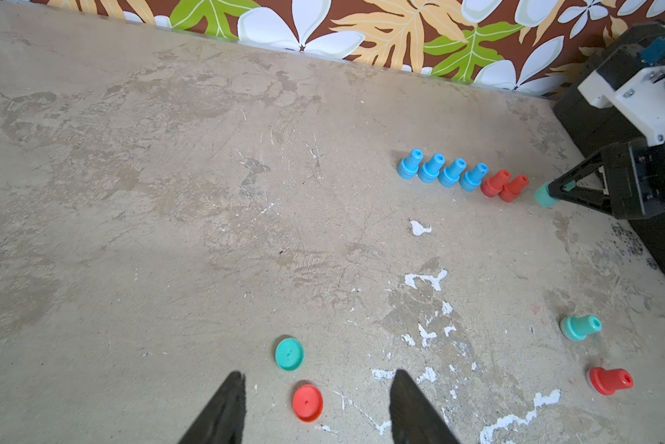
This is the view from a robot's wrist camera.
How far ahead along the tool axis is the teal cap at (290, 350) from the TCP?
133 mm

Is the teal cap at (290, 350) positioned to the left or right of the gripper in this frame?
Left

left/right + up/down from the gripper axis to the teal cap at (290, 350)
Left 28 mm, then down 138 mm

